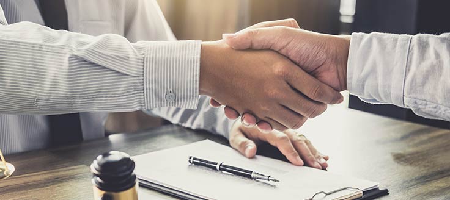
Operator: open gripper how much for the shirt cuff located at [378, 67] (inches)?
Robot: 3.2 inches, roughly.
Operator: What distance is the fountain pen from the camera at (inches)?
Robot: It's 37.5 inches away.
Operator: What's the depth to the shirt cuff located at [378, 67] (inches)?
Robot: Estimated at 41.6 inches.
